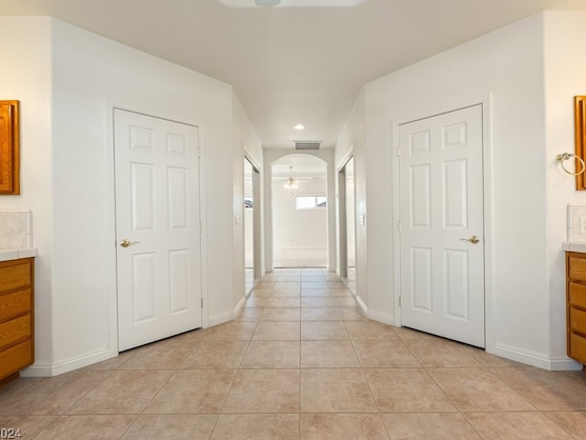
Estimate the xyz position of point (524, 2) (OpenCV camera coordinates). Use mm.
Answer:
(1616, -1516, 2059)

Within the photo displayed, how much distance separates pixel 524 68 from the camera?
88.4 inches

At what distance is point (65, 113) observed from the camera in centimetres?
229

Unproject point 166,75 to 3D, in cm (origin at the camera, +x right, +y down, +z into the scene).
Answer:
(-119, -137, 286)

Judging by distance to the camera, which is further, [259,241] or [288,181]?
[288,181]

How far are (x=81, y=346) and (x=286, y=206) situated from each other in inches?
332

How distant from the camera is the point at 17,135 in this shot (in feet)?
7.24

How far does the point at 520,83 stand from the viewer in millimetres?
2268

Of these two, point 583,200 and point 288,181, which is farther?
point 288,181

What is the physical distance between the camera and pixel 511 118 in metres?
2.30

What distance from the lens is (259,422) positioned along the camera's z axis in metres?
1.65

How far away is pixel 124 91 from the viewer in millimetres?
2598

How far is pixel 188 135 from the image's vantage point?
299 centimetres

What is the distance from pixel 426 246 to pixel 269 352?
5.64 feet

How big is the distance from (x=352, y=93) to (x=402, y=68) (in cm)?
69

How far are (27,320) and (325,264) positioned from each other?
5.89 meters

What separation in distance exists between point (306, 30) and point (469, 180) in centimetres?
183

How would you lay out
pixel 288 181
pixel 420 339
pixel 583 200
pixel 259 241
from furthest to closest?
pixel 288 181 → pixel 259 241 → pixel 420 339 → pixel 583 200

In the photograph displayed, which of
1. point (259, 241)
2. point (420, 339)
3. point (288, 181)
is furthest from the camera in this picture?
point (288, 181)

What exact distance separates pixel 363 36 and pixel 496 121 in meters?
1.28

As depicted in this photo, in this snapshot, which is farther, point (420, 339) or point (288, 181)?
point (288, 181)

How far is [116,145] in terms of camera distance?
2537 mm

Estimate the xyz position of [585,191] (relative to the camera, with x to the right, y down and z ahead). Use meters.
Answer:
(2.13, -0.21, 2.13)
